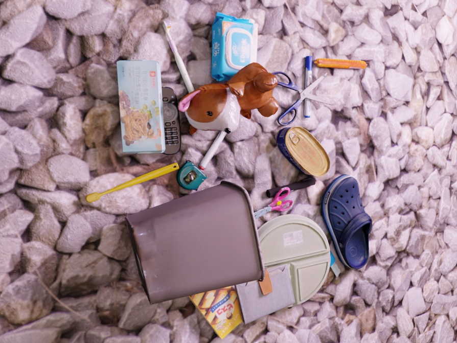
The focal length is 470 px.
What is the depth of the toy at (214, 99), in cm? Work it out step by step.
Opposite edges: (188, 122), (278, 82)
Actual size across the line of sight ≈ 19.8 cm
Size in the image = √((278 - 188)² + (122 - 82)²) = 98 px
Distance from the camera = focal length × actual size / size in the image = 470 × 19.8 / 98 = 95.0 cm
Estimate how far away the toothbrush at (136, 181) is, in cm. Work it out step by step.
Opposite edges: (85, 200), (178, 165)
Actual size across the line of sight ≈ 19.7 cm
Size in the image = √((178 - 85)² + (200 - 165)²) = 99 px
Distance from the camera = focal length × actual size / size in the image = 470 × 19.7 / 99 = 93.5 cm
